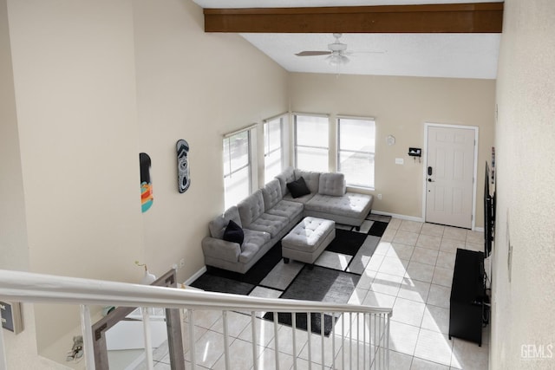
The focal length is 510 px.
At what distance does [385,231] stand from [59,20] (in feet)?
24.1

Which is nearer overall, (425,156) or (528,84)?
(528,84)

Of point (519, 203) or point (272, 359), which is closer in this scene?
point (519, 203)

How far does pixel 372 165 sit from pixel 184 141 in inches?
180

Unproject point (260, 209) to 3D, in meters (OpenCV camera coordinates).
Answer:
(-0.30, 0.44, 9.19)

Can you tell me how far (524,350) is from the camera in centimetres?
137

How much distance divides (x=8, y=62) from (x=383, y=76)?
7532 millimetres

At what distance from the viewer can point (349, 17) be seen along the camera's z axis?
6.22 metres

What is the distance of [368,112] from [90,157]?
7.02 metres

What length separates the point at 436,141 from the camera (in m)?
9.52

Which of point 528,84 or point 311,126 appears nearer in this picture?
point 528,84

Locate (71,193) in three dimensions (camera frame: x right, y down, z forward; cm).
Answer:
(-149, 6, 371)

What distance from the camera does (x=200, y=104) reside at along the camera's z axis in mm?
7516

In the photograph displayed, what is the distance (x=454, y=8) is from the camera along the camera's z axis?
563 cm

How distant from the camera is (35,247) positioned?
3.43 meters

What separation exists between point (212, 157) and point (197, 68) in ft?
4.55

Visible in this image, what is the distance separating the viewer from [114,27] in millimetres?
3949

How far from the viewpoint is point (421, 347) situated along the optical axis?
6.29 meters

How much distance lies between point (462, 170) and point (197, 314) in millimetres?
5567

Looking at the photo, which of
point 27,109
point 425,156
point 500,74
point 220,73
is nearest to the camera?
point 27,109

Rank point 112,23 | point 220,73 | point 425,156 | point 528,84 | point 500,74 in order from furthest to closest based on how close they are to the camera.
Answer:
point 425,156, point 220,73, point 500,74, point 112,23, point 528,84

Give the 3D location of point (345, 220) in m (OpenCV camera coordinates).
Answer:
(1.30, 0.68, 9.76)

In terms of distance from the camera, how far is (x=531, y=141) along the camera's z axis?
4.92ft
